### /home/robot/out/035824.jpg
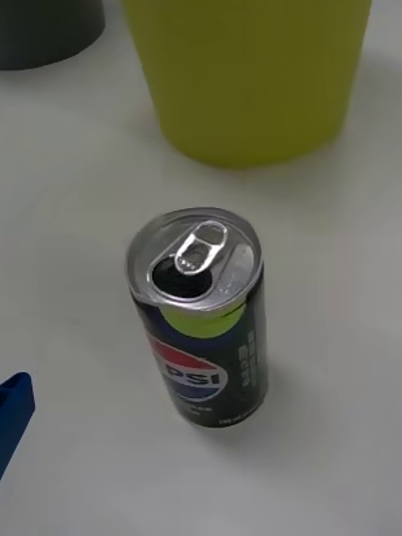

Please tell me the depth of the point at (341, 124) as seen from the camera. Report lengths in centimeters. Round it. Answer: 39 cm
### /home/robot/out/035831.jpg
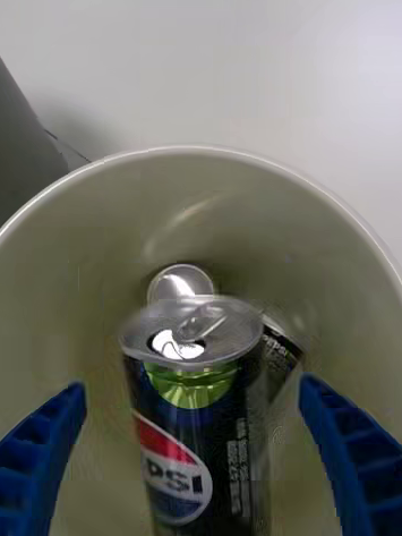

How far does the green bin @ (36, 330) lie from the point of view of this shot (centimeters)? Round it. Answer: 25 cm
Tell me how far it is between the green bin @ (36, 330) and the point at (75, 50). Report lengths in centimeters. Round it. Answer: 40 cm
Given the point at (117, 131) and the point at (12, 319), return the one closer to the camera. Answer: the point at (12, 319)
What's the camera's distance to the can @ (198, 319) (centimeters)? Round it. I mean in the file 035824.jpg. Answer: 18 cm
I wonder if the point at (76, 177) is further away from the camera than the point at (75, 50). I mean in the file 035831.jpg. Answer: no
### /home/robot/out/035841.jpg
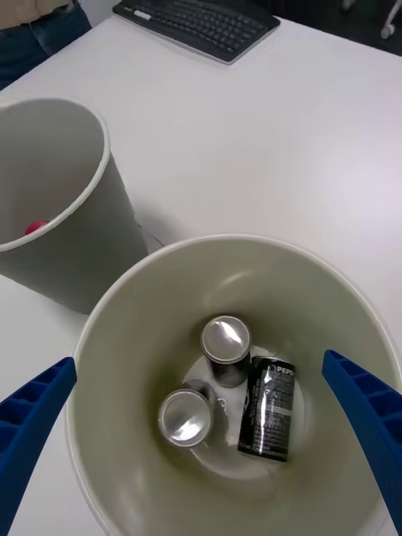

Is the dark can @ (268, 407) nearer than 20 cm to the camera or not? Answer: no
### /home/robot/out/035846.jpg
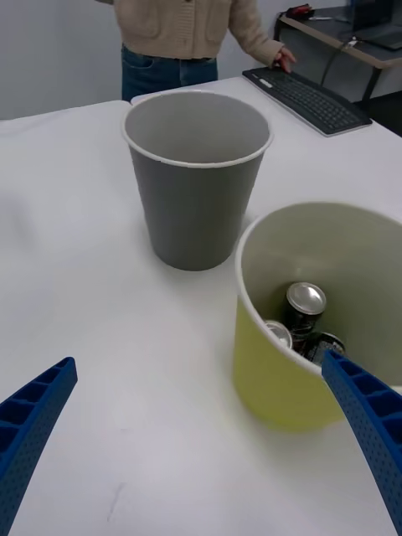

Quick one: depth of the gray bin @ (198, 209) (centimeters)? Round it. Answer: 45 cm
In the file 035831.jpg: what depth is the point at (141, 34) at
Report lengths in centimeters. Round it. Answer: 51 cm
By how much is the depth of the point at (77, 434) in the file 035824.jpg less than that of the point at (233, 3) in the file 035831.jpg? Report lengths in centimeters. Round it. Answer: 25 cm
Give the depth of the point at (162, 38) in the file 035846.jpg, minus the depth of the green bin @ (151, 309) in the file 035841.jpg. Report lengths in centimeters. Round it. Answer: 65 cm
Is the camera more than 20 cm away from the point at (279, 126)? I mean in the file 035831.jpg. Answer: yes
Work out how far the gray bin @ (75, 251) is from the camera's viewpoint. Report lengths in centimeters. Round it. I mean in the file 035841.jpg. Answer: 32 cm
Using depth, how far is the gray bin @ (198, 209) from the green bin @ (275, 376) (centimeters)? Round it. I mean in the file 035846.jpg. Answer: 25 cm
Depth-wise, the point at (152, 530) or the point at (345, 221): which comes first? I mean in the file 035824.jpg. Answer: the point at (152, 530)
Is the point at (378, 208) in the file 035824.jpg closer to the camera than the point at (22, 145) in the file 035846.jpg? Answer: yes
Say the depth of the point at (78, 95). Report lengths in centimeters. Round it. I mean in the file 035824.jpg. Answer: 47 cm
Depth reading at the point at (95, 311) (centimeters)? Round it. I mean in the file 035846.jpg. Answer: 51 cm
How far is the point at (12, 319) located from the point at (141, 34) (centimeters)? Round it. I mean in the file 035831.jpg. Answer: 41 cm
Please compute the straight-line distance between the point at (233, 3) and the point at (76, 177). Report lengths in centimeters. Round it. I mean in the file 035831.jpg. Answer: 40 cm
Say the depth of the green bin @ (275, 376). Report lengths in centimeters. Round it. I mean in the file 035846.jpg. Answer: 28 cm
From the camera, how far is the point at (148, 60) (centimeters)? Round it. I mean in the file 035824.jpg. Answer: 34 cm
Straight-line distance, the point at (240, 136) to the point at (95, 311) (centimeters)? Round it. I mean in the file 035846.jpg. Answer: 35 cm
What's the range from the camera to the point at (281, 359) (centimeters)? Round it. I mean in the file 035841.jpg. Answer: 38 cm
